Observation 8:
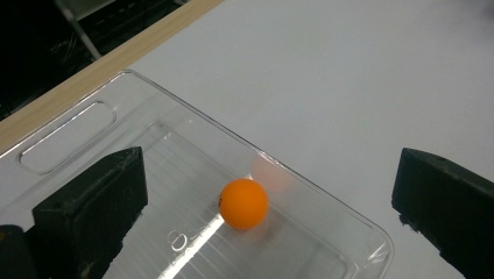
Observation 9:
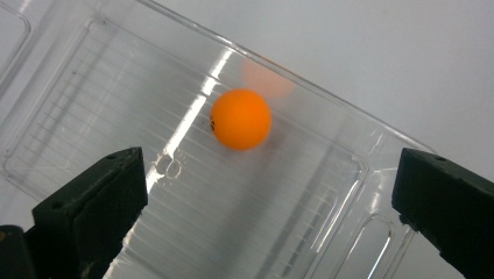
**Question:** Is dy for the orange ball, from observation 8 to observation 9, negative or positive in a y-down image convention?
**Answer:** negative

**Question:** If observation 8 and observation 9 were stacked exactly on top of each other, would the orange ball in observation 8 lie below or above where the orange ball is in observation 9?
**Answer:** below

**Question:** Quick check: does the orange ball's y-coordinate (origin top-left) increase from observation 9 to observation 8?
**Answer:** yes

